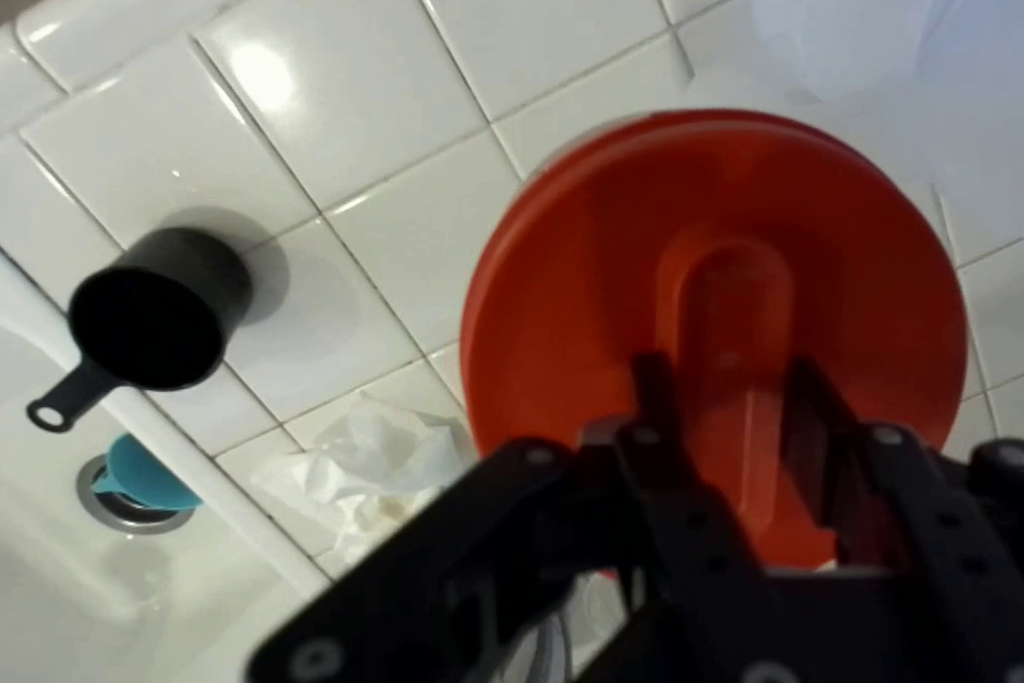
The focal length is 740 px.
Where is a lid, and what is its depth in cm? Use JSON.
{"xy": [591, 289], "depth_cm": 16.4}
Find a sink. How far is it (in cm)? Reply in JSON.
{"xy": [5, 583], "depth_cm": 74.6}
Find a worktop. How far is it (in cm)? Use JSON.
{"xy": [399, 212], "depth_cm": 43.3}
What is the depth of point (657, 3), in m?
0.39
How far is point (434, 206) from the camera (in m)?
0.43
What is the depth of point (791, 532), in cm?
17.5
